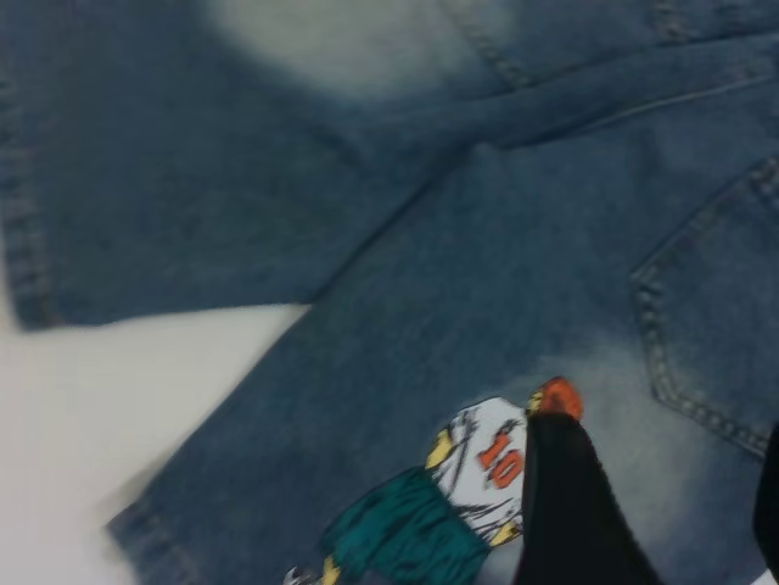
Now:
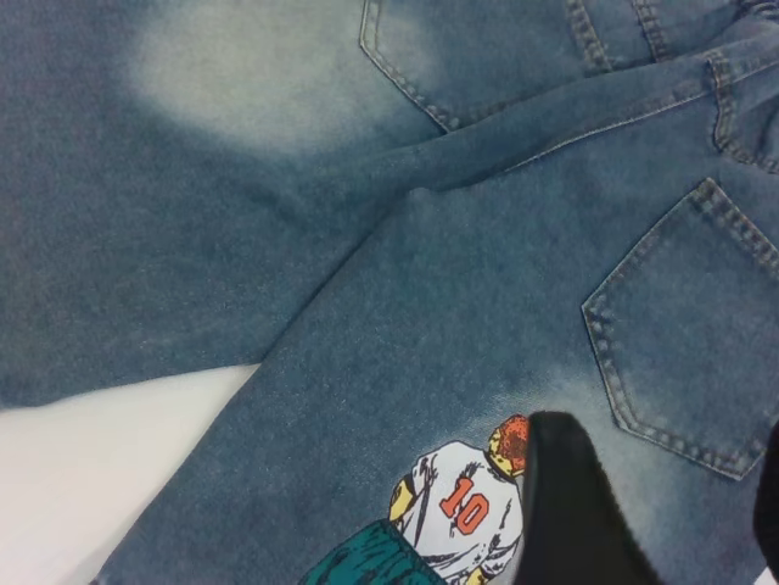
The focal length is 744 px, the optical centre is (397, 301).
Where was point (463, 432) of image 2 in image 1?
[505, 388]
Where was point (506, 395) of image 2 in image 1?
[550, 356]
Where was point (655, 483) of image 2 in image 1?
[687, 455]
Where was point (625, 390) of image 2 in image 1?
[666, 362]
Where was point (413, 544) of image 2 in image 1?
[448, 492]
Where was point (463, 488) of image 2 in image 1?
[500, 443]
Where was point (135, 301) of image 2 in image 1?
[199, 231]
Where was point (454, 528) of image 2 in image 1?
[489, 481]
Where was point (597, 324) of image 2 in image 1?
[645, 295]
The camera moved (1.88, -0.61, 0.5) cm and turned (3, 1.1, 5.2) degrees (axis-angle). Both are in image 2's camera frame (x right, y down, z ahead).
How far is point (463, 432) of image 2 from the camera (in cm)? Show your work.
In image 1: (505, 388)
Lens distortion: small
Corrected for the turn = (505, 388) rotated by (-3, -1.1, -5.2) degrees = (500, 418)
Parallax in x = 500 - 463 = 37 px
Pixels from centre = 500 - 397 = 103 px
Depth = (focal length * move right - pixels from centre * move ahead) / parallax = (744 * 1.88 - 103 * 0.5) / 37 = (1398.72 - 51.5) / 37 = 1347.22 / 37 = 36.4 cm
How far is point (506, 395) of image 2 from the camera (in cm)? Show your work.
In image 1: (550, 356)
Lens distortion: small
Corrected for the turn = (550, 356) rotated by (-3, -1.1, -5.2) degrees = (542, 382)
Parallax in x = 542 - 506 = 36 px
Pixels from centre = 542 - 397 = 145 px
Depth = (focal length * move right - pixels from centre * move ahead) / parallax = (744 * 1.88 - 145 * 0.5) / 36 = (1398.72 - 72.5) / 36 = 1326.22 / 36 = 36.8 cm
